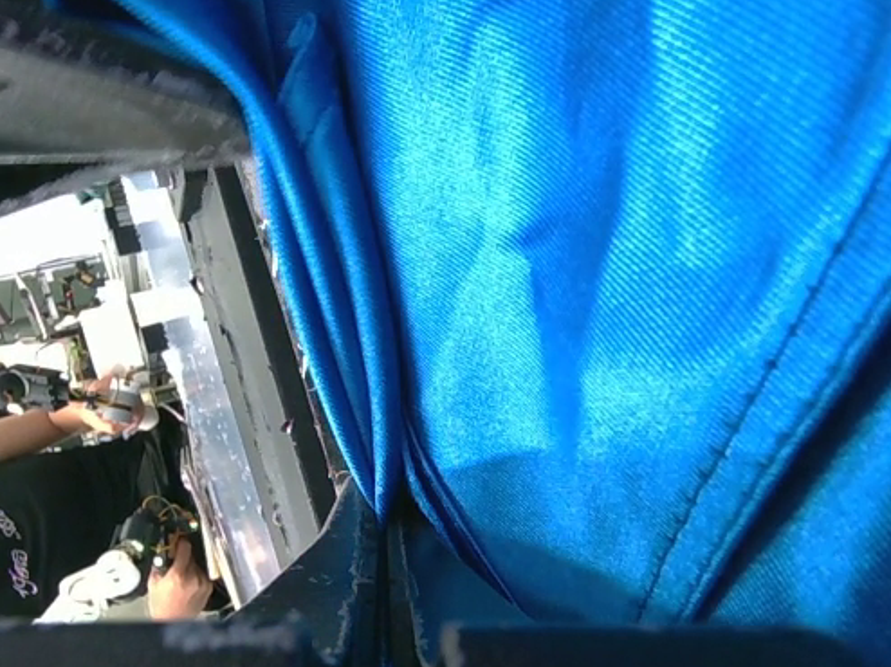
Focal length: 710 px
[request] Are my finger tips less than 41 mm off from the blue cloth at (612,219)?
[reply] No
